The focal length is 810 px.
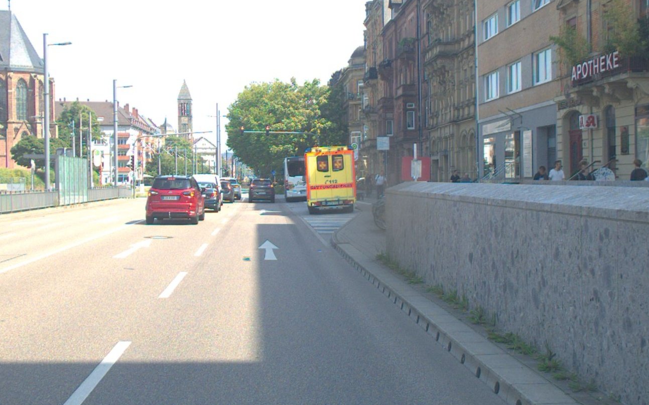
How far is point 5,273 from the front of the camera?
13205 mm

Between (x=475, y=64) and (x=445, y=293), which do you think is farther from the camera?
(x=475, y=64)

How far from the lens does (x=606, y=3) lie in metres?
27.5

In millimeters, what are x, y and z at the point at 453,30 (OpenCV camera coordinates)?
(8749, -11084, 54775)

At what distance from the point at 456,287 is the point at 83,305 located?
179 inches

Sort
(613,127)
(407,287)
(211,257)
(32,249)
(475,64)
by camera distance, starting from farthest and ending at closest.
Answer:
(475,64) > (613,127) > (32,249) > (211,257) > (407,287)

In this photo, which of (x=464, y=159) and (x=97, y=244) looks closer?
(x=97, y=244)

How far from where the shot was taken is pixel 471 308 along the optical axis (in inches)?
359

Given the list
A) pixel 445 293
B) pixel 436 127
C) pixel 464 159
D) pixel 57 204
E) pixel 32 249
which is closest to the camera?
pixel 445 293

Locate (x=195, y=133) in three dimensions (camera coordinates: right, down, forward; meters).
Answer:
(-11.65, -5.96, 72.43)

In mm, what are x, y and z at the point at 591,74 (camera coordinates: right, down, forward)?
(9815, -4501, 30130)

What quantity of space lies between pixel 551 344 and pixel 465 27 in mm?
48857

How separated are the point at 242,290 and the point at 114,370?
193 inches

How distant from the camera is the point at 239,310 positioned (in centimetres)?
963

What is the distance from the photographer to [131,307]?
32.2ft

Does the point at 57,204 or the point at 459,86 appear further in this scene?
the point at 459,86

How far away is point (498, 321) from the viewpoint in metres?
8.07

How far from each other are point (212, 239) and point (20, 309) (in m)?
11.6

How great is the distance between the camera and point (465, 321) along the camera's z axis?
8404mm

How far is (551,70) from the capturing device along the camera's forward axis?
3724 centimetres

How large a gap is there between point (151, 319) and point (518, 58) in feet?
118

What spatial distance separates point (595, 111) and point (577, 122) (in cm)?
251

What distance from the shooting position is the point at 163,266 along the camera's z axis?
48.0 feet
